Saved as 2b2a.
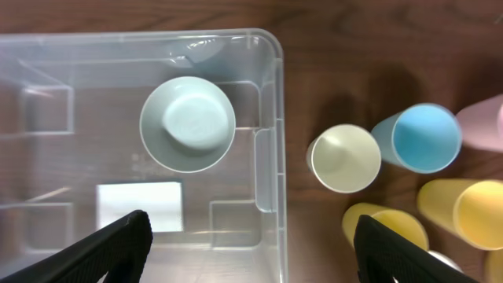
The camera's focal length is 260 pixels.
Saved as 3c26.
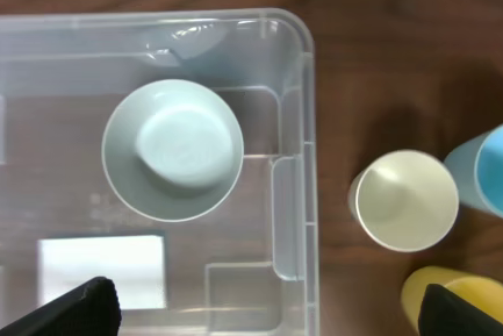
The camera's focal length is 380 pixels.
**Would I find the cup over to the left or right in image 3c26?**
Right

